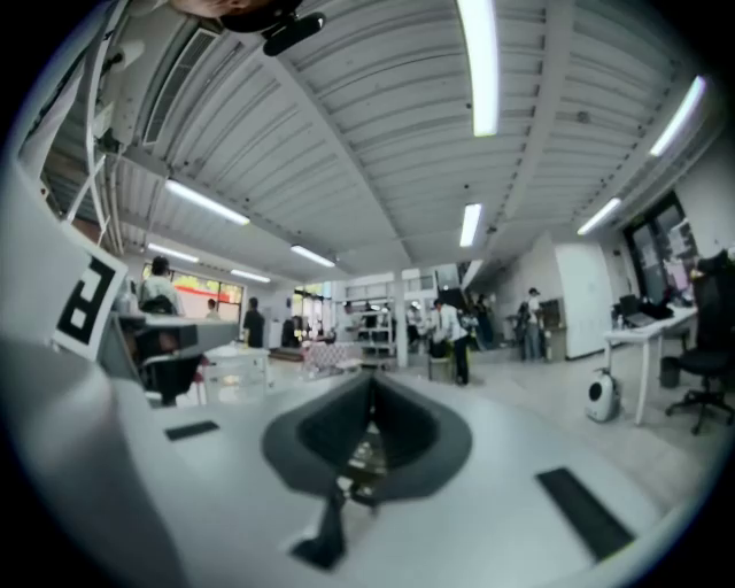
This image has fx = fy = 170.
Question: Say whether the spot at pixel (273,209) sits closer to the lens than the spot at pixel (515,258) does. True or false?
Answer: True

Question: Say whether the spot at pixel (373,165) sits closer to the lens than the spot at pixel (227,247) does. True or false?
Answer: True

Question: Say whether the spot at pixel (431,157) sits closer to the lens than the spot at pixel (463,207) does. True or false?
Answer: True

Question: What's the camera depth reading for the spot at pixel (347,261)? Answer in a sentence.
Answer: The range from the camera to the spot at pixel (347,261) is 4.88 m.

Question: Q: distance between the spot at pixel (515,258) and the spot at pixel (431,157)? Answer in a sentence.
Answer: The 3D distance between the spot at pixel (515,258) and the spot at pixel (431,157) comes to 4.32 m.

